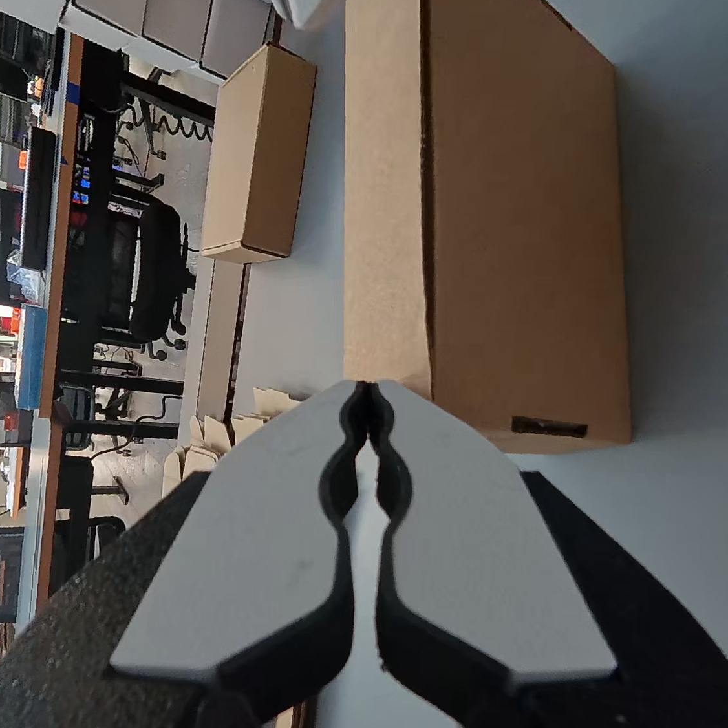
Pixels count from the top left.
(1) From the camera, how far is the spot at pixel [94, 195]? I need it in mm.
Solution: 1688 millimeters
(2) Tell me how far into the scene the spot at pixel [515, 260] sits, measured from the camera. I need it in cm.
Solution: 16.5 centimeters
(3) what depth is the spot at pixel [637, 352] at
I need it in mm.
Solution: 196 millimeters
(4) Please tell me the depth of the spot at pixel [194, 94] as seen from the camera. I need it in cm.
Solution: 331.1 centimeters
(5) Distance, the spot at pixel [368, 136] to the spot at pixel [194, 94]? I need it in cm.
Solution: 361.3 centimeters
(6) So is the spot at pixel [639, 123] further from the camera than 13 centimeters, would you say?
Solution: yes
